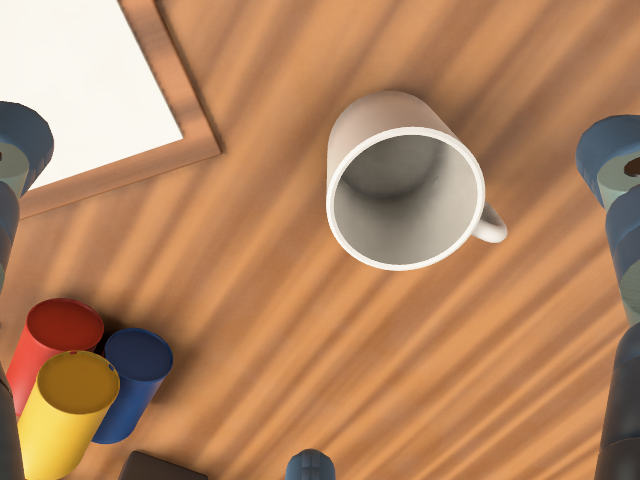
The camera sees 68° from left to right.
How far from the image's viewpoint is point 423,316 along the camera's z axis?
16.42 inches

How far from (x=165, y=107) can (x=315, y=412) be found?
0.323 m

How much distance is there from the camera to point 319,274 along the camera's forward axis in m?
0.395

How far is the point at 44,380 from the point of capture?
34.2 centimetres

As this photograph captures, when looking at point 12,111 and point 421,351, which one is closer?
point 12,111

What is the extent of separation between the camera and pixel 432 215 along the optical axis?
1.009ft

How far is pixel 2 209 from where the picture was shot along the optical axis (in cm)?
8.4

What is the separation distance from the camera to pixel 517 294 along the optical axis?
0.405 m

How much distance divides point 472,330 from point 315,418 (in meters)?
0.183

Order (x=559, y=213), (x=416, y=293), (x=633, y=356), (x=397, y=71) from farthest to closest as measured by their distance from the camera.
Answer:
1. (x=416, y=293)
2. (x=559, y=213)
3. (x=397, y=71)
4. (x=633, y=356)

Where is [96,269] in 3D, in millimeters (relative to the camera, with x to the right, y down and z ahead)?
(-185, 24, 393)

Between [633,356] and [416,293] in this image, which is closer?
[633,356]

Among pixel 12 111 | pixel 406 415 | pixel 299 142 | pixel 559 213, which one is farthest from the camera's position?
pixel 406 415

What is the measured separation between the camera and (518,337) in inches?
16.89

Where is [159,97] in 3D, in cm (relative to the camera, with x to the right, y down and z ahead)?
(-10.6, -9.4, 31.4)

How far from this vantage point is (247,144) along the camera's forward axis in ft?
1.114

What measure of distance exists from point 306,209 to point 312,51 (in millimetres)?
114

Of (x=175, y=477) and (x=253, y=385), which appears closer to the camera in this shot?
(x=253, y=385)

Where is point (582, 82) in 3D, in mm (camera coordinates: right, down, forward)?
(176, -106, 318)

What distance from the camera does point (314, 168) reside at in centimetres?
34.9

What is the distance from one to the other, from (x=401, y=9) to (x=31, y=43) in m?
0.233

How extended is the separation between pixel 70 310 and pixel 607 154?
0.412 m

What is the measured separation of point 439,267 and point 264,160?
0.549ft
